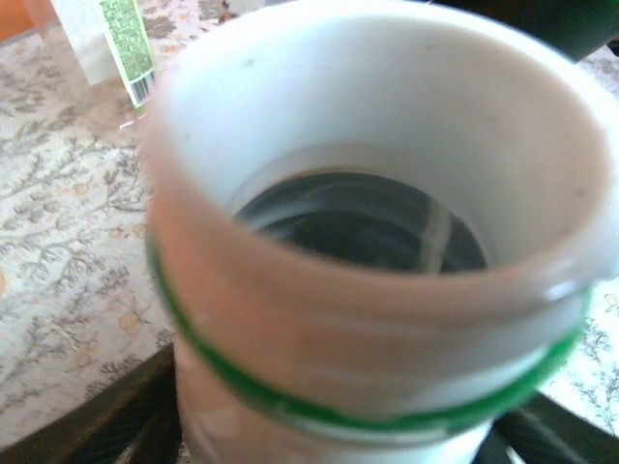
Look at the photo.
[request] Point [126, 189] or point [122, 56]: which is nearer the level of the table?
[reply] point [126, 189]
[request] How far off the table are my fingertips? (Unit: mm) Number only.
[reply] 118
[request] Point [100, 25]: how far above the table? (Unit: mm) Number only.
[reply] 97
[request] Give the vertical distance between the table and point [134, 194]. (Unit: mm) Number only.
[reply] 0
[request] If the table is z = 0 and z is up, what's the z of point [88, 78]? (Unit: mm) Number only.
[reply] 56
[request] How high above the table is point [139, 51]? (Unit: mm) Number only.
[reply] 73
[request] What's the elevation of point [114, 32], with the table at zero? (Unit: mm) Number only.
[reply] 92
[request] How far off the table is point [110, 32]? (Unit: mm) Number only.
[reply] 93
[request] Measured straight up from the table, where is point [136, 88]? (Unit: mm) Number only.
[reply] 50
